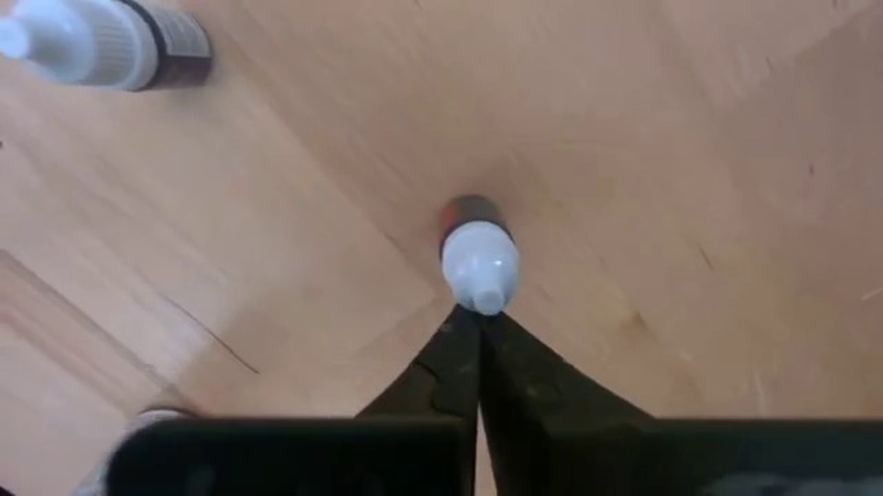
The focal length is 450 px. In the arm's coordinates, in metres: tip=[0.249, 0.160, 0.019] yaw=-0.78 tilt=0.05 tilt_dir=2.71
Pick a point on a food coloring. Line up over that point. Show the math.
Food coloring: at (478, 258)
Where the gripper would land: (482, 267)
Gap right in the image ~ -0.002 m
Gap up in the image ~ 0.019 m
Image right, in the arm's axes = (cos(yaw), sin(yaw)) = (cos(-0.78), sin(-0.78)) = (0.711, -0.703)
Image up, in the arm's axes = (-sin(yaw), cos(yaw)) = (0.703, 0.711)
Move = gap right * image right + gap up * image up = -0.002 * (0.711, -0.703) + 0.019 * (0.703, 0.711) = (0.012, 0.015) m
Goal = tip + move = (0.249, 0.160) + (0.012, 0.015) = (0.261, 0.175) m
Length of the move = sqrt(0.012**2 + 0.015**2) = 0.019 m
Already lined up (within 0.02 m)? 0.019 < 0.02, so yes
